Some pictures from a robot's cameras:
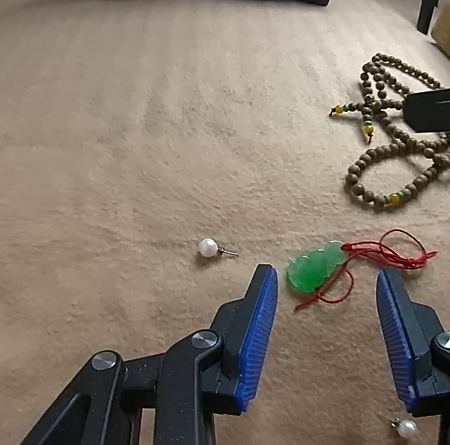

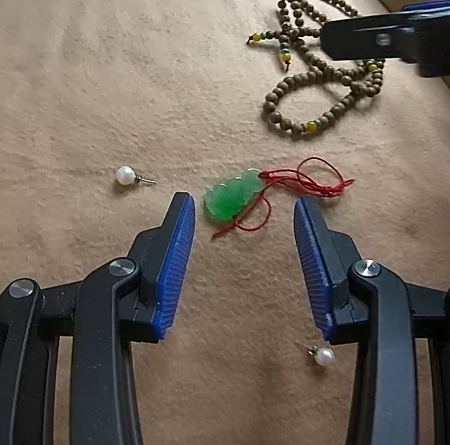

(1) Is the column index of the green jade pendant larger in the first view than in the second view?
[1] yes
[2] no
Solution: [1]
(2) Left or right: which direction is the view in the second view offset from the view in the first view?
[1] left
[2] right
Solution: [2]
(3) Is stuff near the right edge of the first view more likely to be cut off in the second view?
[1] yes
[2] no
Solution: [2]
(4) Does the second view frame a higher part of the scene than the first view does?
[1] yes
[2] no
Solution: [2]
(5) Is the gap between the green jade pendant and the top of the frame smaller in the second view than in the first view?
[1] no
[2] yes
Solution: [2]
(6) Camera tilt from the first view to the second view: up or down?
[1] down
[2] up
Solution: [1]
